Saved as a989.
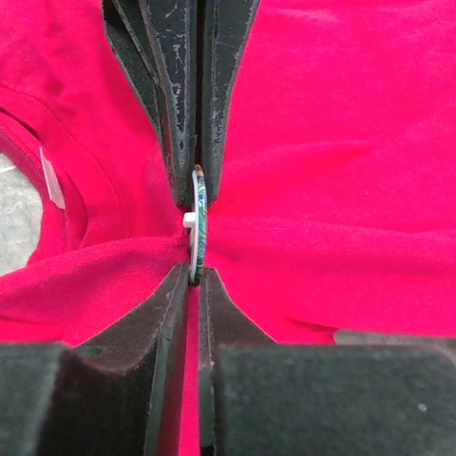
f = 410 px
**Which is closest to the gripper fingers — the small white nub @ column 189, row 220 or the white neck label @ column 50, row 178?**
It's the small white nub that's closer.

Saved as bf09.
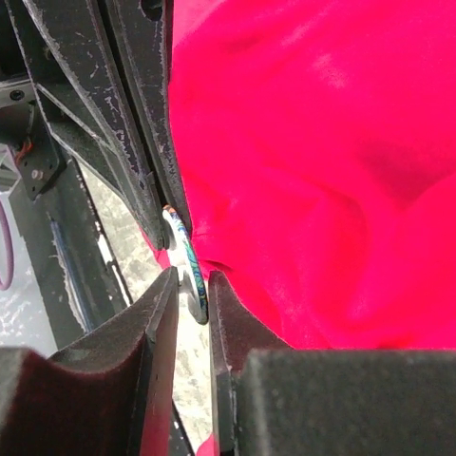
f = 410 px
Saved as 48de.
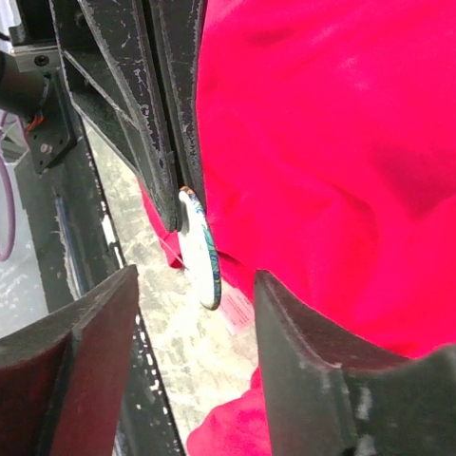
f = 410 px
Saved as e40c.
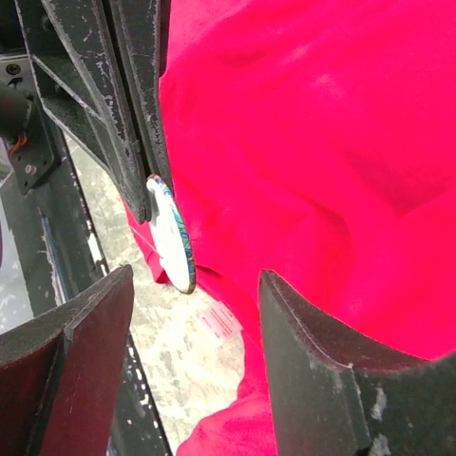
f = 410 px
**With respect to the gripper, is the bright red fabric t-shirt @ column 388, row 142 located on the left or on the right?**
Should be right.

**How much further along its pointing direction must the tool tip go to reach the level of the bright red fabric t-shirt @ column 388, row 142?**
I'd say 5.1 inches.

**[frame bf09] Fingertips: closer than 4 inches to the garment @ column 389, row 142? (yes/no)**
no

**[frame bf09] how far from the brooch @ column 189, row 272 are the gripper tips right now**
Around 0.5 inches, I'd say.

